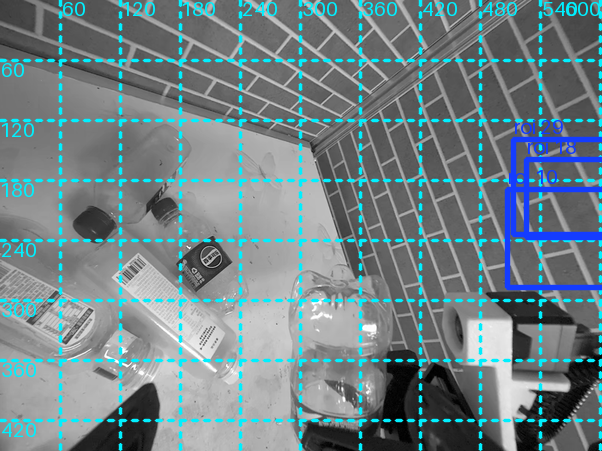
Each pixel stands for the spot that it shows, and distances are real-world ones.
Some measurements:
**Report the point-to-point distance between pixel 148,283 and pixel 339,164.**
0.605 meters.

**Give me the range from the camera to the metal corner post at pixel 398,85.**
0.614 meters.

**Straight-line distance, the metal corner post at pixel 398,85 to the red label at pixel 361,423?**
0.642 meters.

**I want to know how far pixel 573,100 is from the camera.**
0.466 meters.

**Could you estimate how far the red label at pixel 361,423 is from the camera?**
0.144 meters.

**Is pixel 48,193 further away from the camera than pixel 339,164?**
No.

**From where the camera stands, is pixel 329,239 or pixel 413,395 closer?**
Pixel 413,395.

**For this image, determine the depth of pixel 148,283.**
0.240 meters.

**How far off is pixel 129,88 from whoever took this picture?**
0.377 meters.

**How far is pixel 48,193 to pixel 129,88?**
0.203 meters.

